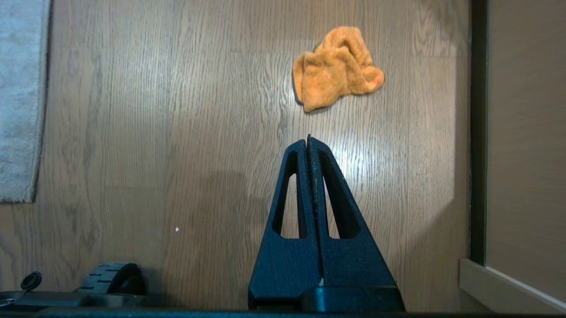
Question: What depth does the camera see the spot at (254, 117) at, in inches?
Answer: The spot at (254, 117) sits about 23.6 inches away.

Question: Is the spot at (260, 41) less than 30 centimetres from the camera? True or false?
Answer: False

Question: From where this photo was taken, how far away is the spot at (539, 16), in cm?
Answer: About 43.3 centimetres.

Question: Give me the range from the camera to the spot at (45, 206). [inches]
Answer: 23.7 inches or so.

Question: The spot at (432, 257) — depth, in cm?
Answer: Maybe 58.1 centimetres.

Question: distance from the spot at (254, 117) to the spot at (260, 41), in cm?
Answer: I'd say 16.4 centimetres.

